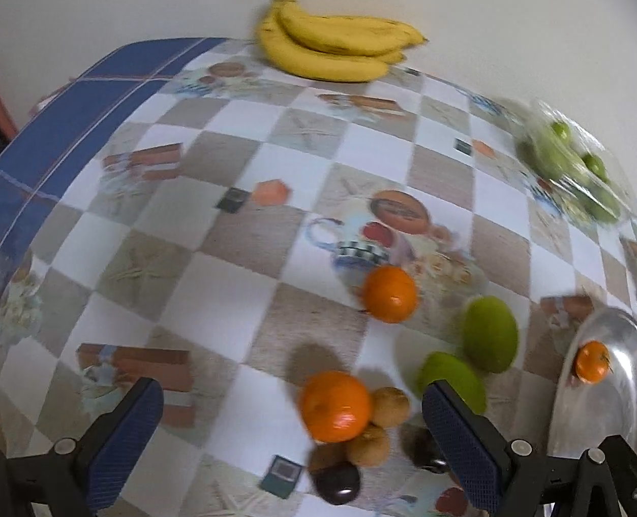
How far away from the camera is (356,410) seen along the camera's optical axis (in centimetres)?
14.8

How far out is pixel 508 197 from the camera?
27.4 cm

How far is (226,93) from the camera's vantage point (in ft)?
1.046

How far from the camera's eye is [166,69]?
1.174 feet

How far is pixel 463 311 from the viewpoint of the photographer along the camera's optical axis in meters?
0.214

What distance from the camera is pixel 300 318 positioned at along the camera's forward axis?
202 millimetres

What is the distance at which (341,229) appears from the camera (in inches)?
9.33

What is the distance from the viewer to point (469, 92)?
380 mm

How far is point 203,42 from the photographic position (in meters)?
0.406

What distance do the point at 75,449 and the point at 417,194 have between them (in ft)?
0.913

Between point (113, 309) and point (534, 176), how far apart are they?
44.5cm

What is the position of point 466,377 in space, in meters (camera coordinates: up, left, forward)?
(-0.067, -0.090, 0.161)

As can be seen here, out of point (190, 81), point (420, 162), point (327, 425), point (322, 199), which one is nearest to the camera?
point (327, 425)

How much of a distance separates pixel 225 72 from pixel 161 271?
0.290 m

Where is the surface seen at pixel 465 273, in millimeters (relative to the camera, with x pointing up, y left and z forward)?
(-10, -117, 228)

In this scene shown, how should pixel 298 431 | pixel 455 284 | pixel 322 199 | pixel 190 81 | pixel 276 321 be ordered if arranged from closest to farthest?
pixel 298 431
pixel 276 321
pixel 455 284
pixel 322 199
pixel 190 81

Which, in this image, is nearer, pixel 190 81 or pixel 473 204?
pixel 473 204

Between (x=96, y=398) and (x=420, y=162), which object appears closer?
(x=96, y=398)

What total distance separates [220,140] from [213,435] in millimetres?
254

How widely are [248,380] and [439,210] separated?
20.4 cm

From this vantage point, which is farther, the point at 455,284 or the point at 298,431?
the point at 455,284

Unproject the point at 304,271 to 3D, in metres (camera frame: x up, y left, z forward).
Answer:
(-0.009, 0.010, 0.218)

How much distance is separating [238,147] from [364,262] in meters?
0.159
